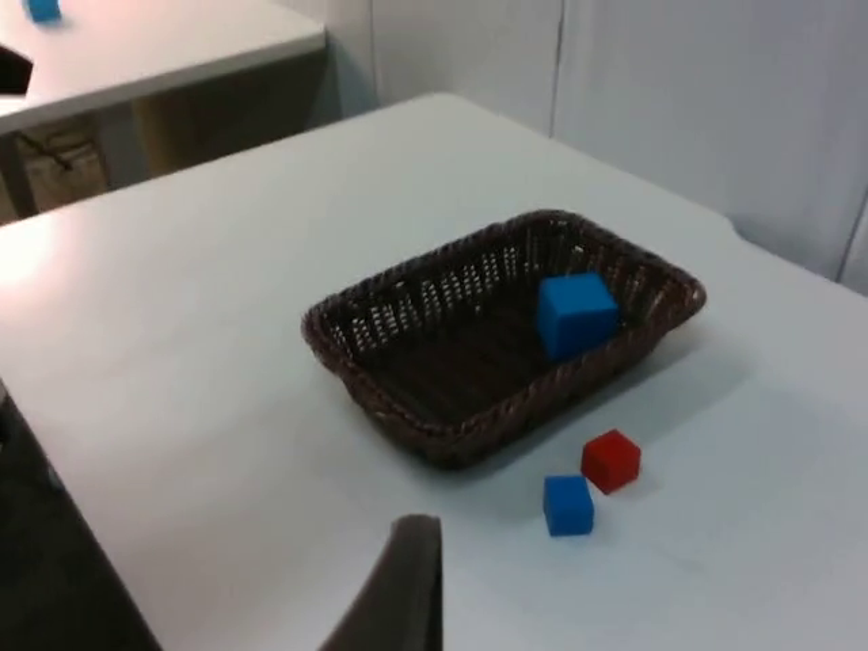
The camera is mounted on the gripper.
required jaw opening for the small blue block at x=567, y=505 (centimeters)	3
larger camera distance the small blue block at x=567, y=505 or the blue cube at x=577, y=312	blue cube
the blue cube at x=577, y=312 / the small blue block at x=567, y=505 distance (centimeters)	17
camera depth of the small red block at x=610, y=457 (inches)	23
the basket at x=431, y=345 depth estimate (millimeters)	709
